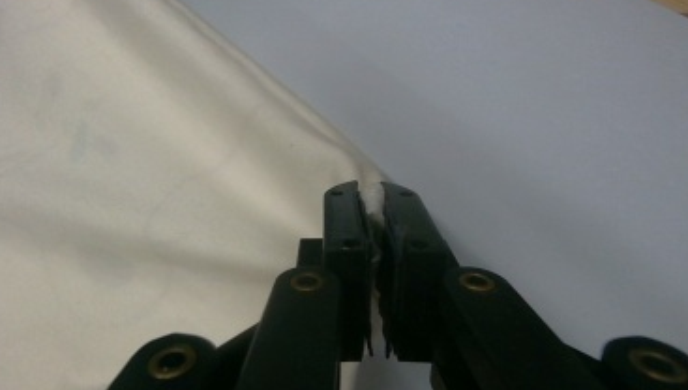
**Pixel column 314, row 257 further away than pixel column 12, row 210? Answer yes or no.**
No

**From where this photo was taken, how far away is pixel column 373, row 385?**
136mm

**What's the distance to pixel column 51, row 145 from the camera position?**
176mm

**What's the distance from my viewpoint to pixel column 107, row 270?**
146mm

